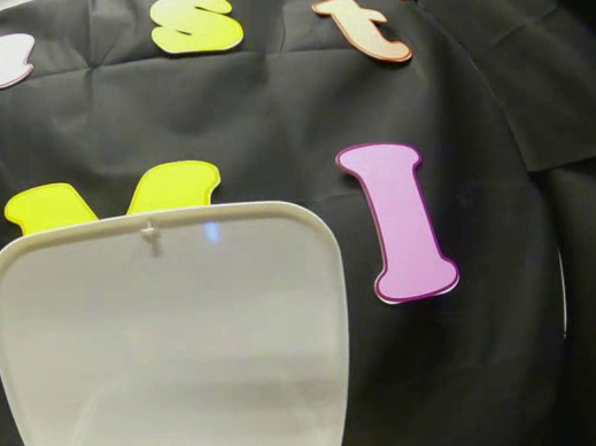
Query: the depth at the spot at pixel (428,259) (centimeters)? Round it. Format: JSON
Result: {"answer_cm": 60}
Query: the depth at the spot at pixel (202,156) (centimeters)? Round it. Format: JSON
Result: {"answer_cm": 57}
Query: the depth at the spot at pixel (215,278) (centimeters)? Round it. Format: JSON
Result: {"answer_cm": 16}
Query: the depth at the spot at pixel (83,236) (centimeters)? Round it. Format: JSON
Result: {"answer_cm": 14}
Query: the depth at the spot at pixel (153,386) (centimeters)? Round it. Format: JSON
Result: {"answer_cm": 15}
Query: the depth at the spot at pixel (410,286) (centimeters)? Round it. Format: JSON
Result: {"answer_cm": 58}
